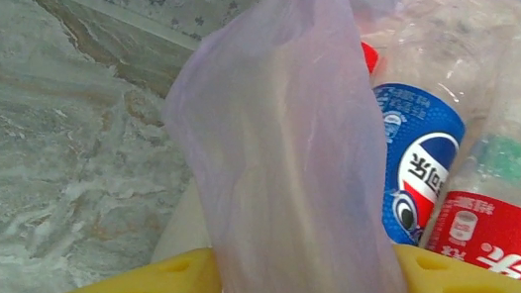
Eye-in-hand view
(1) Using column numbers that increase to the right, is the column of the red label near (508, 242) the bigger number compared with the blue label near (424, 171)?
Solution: yes
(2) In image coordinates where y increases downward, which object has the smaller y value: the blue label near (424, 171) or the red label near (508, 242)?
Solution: the blue label
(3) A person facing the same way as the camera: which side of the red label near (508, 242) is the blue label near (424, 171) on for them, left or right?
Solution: left
